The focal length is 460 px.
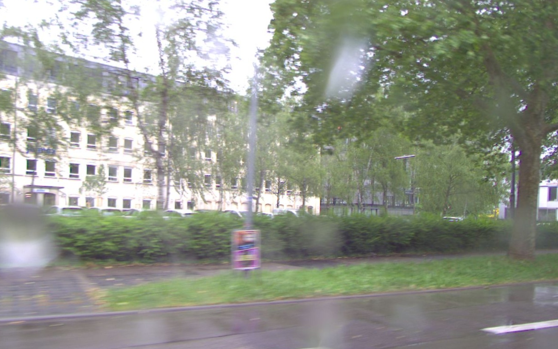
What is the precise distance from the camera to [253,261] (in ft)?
34.1

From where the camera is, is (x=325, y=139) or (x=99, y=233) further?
(x=325, y=139)

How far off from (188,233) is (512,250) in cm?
1216

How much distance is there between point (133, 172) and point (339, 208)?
44.6 metres

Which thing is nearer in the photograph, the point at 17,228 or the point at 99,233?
the point at 17,228

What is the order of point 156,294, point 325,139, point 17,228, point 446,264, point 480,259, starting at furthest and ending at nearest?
point 325,139, point 480,259, point 446,264, point 17,228, point 156,294

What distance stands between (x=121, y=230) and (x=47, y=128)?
16.5 meters

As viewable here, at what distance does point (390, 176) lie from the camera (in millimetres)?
49725

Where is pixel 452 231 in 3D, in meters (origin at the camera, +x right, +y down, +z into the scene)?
(8.57, 2.79, 24.11)

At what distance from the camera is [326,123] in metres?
19.7

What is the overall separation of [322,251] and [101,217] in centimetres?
877

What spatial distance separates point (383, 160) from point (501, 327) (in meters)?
38.4

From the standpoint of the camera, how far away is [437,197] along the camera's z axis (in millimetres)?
58097

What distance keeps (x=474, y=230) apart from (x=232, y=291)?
20.4 metres

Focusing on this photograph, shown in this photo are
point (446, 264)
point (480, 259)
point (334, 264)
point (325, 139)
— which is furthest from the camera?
point (325, 139)

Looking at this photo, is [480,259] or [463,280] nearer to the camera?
[463,280]

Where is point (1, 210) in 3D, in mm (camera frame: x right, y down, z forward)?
(-7320, 879, 11176)

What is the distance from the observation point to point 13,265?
10.9 m

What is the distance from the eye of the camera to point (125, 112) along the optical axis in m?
16.0

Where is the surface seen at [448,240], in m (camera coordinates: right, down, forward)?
(8.35, 3.25, 23.92)

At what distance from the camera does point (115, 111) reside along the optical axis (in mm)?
15133

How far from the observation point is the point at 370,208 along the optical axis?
21.4m

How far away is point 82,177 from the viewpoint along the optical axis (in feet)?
176
